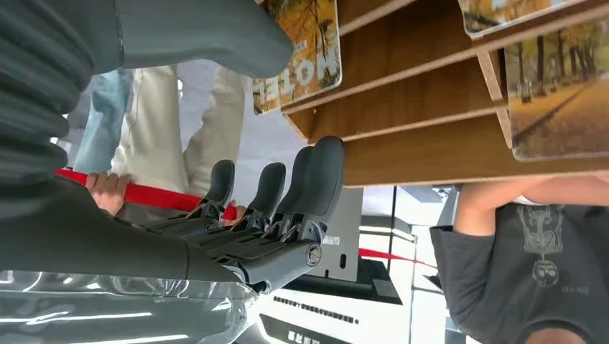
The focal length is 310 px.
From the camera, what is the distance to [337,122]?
0.493 ft

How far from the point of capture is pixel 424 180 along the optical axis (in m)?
0.137

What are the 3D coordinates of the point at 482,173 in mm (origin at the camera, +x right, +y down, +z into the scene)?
(72, -1, 123)

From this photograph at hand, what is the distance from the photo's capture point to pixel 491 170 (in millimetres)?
121

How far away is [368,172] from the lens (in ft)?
0.518

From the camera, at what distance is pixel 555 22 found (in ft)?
0.252

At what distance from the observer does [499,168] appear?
120 mm

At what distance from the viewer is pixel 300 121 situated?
154 mm

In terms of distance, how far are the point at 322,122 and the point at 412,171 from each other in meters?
0.050

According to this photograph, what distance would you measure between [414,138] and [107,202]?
587 mm

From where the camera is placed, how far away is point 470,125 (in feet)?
0.440

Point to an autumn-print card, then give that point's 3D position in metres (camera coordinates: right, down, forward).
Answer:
(301, 54), at (-0.001, -0.045, 0.113)

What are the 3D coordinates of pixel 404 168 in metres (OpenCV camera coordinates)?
(0.048, -0.003, 0.145)
